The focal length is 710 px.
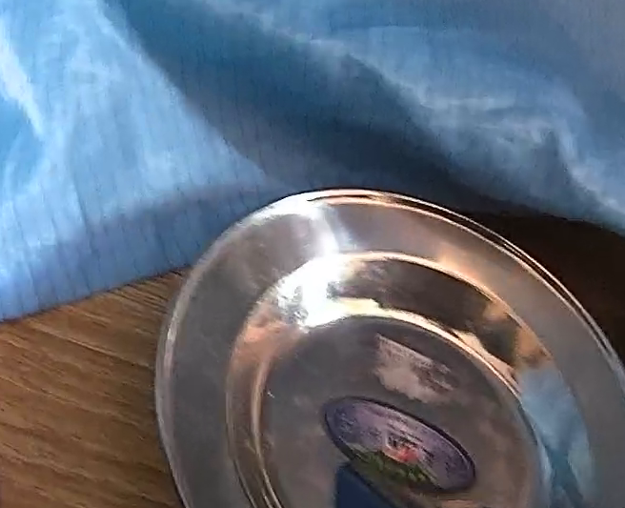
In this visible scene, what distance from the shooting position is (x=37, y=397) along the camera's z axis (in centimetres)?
17.3

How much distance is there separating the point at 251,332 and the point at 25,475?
0.238 feet

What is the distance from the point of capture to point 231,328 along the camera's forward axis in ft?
0.629

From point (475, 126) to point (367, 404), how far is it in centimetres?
9.0

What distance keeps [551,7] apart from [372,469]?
174mm

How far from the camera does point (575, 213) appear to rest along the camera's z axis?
0.738 ft

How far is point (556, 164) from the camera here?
0.218 metres

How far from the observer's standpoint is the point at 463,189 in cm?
23.6

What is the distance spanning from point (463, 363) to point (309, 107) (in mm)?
93

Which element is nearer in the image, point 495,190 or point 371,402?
point 371,402

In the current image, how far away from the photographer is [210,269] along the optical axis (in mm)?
188

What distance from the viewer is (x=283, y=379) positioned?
198 millimetres

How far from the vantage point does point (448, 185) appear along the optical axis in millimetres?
236

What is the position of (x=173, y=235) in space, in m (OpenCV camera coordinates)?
(-0.043, -0.006, 0.218)

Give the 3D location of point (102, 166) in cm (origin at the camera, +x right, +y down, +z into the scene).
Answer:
(-6.2, -2.7, 20.4)

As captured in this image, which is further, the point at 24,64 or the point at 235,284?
the point at 235,284

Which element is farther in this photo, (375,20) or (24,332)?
(375,20)

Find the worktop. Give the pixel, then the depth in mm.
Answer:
[62, 407], 174 mm
